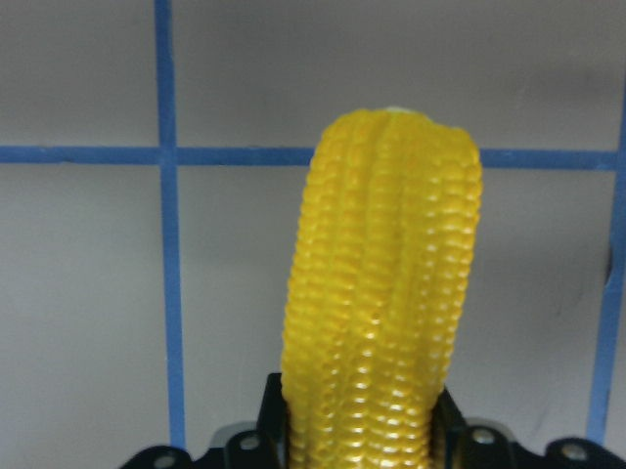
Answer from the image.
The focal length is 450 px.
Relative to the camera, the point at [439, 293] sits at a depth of 11.5 cm.
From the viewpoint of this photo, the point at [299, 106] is 23.7 cm away.
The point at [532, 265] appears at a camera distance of 23.6 cm.
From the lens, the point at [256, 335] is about 25.7 cm away.
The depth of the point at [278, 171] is 24.3 cm.
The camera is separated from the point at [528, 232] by 23.4 cm.
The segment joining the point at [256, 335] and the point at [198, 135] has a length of 11.6 cm.
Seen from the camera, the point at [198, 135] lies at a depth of 24.5 cm.
